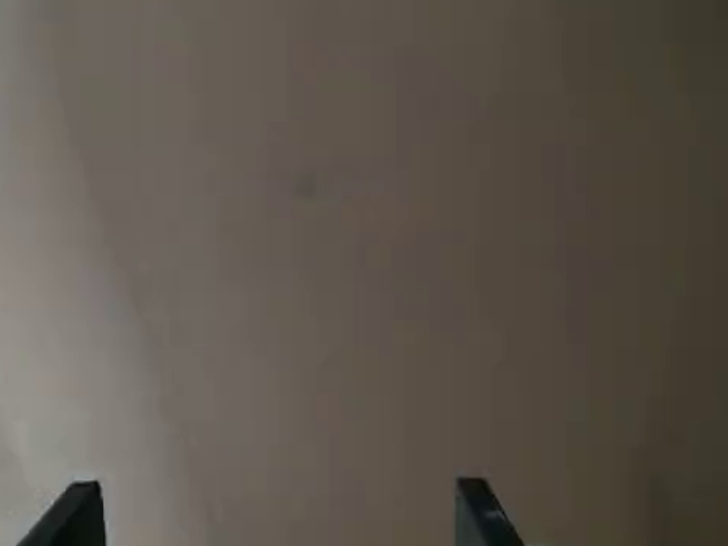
- The point at [373, 204] — depth in cm?
= 55
- how far away is the point at [470, 113] from the camera in this shot
Measure in cm.
= 56
- Where along the depth axis is the point at [251, 399], counting from the camera in cm?
= 55
- distance from camera to the point at [400, 16] in cm?
= 54
- Along the viewing direction, how far away is the point at [287, 19] in cm?
= 52
- the depth at the point at [182, 157] in cm?
= 52
